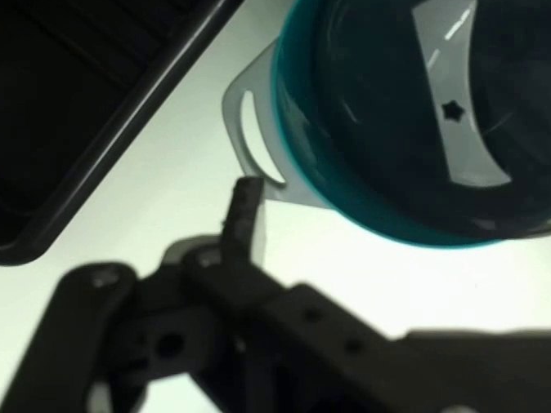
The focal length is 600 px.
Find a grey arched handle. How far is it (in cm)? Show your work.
Pixel: (288, 191)
Edges: (245, 69), (287, 202)
Size in the image = sqrt((287 - 245)^2 + (202 - 69)^2) = 139 px
Real size ≈ 5.0 cm
Depth = focal length * real size / size in the image = 600 * 5.0 / 139 = 21.6 cm
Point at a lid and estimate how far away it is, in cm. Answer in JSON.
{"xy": [495, 64], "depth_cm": 17.6}
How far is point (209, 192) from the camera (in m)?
0.313
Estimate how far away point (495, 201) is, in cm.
19.2
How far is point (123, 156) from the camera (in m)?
0.312
